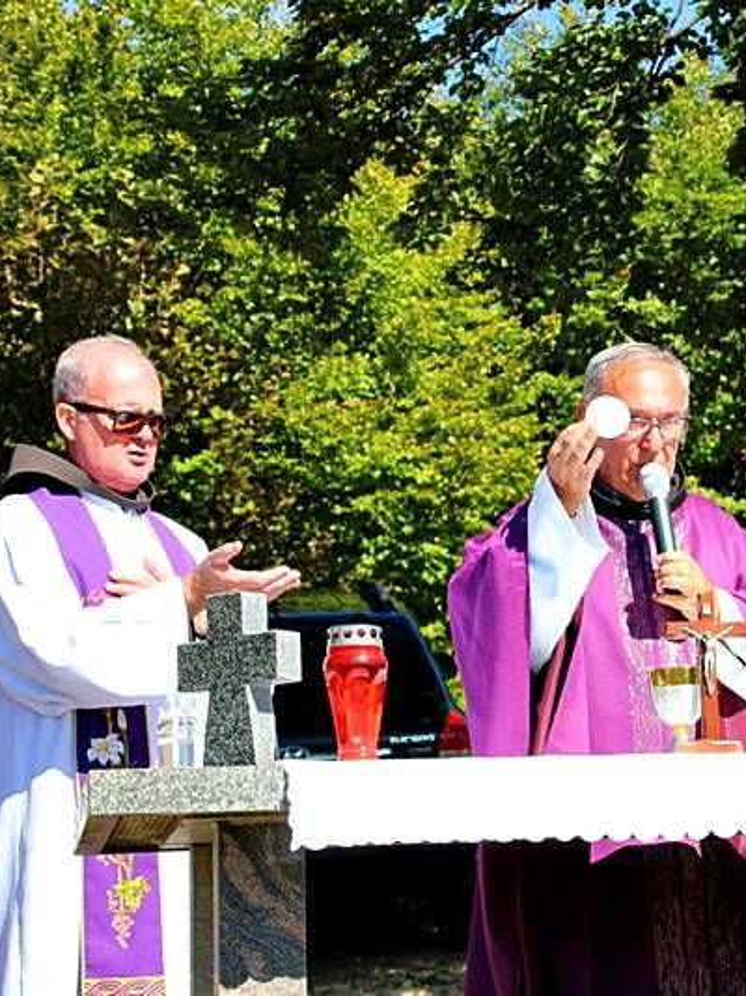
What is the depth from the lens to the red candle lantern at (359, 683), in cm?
382.0
